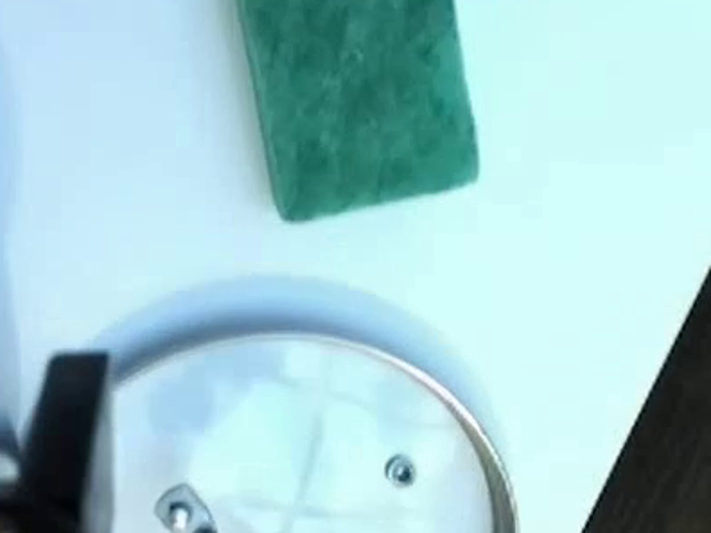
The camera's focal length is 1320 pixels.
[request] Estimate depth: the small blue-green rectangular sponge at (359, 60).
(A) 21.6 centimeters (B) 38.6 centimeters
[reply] B
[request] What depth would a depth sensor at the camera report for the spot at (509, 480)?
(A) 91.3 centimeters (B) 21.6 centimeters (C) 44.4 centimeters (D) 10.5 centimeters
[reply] C
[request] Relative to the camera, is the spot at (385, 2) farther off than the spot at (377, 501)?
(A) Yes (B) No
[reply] B
